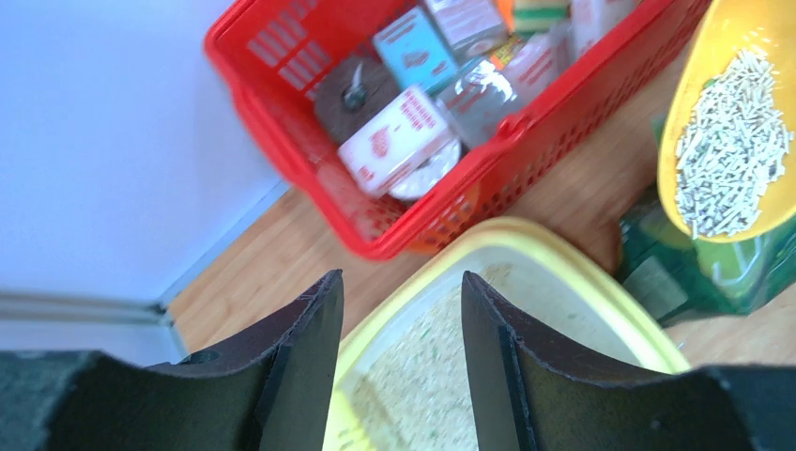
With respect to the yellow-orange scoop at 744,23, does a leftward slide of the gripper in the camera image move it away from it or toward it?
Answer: away from it
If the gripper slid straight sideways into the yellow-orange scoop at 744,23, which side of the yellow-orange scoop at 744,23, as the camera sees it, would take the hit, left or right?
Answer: left
